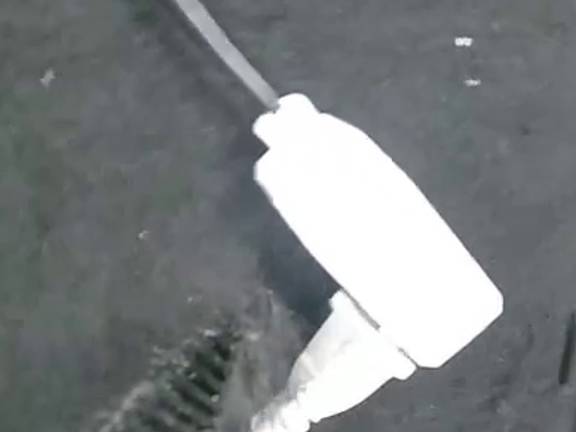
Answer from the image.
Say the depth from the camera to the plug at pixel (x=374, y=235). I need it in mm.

I'd say 121 mm.

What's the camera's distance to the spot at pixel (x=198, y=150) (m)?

That's 0.137 m.

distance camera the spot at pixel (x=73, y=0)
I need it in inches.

Close to 4.9 in.

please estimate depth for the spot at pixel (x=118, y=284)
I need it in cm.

14.5 cm from the camera.

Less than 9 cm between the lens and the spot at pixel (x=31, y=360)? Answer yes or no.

No

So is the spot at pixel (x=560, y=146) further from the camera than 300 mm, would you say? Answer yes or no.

No

